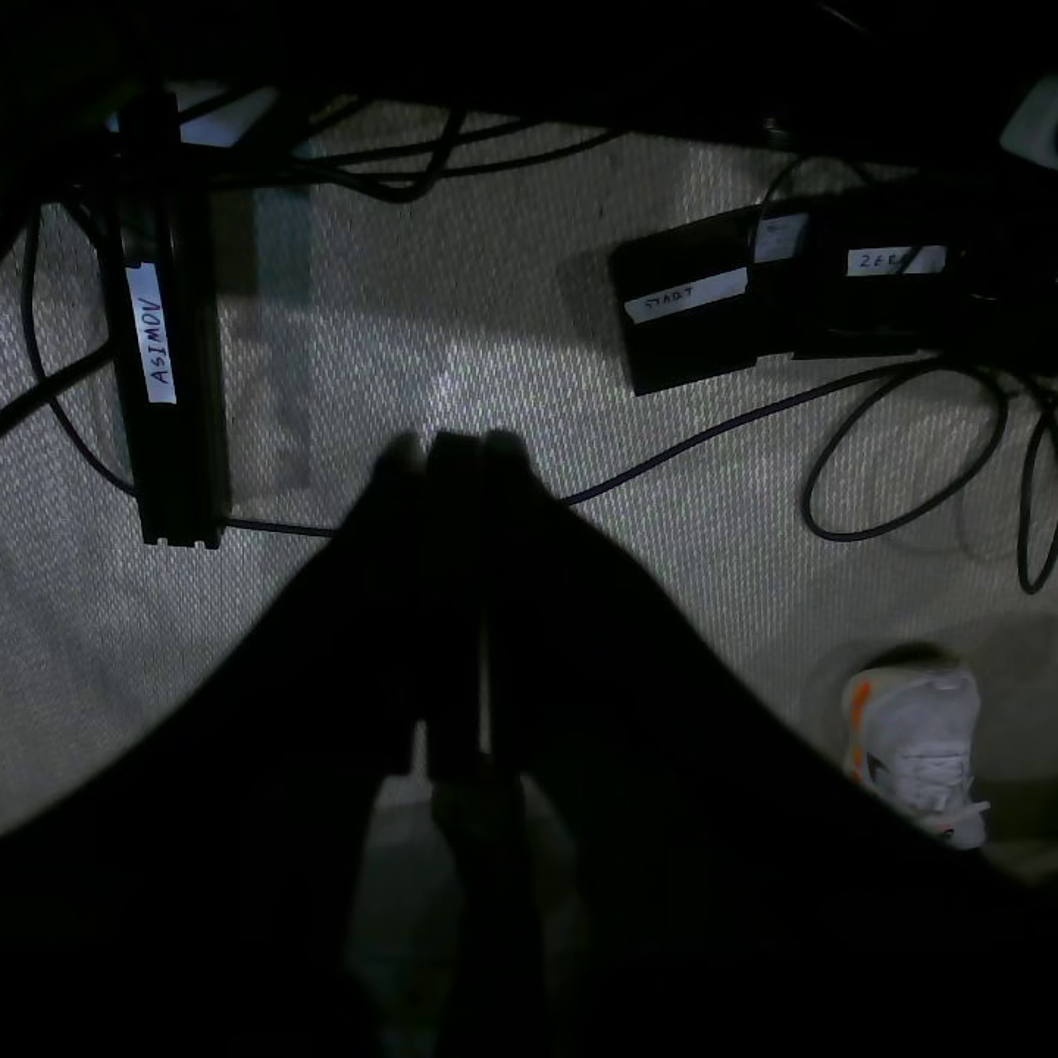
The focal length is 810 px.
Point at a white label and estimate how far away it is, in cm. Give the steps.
Location: (144, 288)
Edges: (139, 265), (165, 403)
Span in pixels = √((165 − 139)² + (403 − 265)²) = 140 px
Physical span ≈ 8.3 cm
Distance from the camera = focal length × physical span / span in pixels = 810 × 8.3 / 140 = 48.0 cm
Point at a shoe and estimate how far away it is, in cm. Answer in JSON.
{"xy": [908, 703], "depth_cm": 75.4}
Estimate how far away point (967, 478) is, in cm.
68.3
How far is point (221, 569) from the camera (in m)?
0.61
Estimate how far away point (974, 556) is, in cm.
73.3
